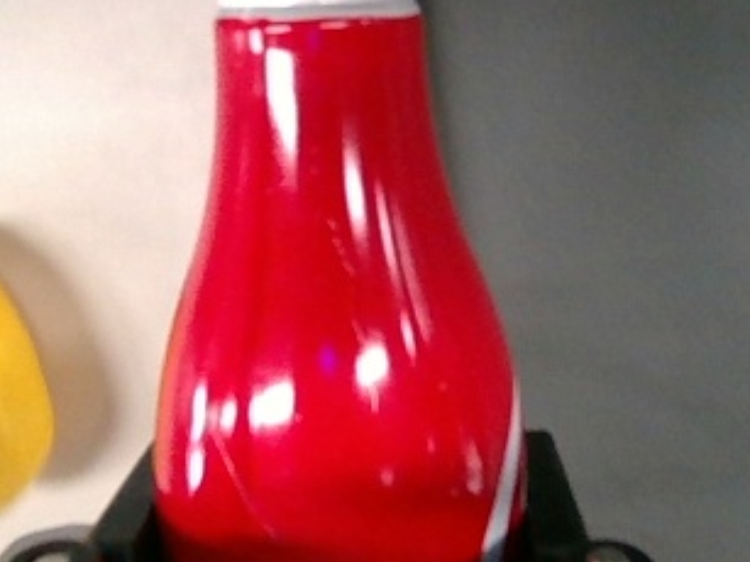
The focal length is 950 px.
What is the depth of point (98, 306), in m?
0.268
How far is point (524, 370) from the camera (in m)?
0.269
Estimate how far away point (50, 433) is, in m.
0.258
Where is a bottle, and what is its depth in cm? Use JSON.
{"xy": [338, 463], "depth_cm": 11.0}
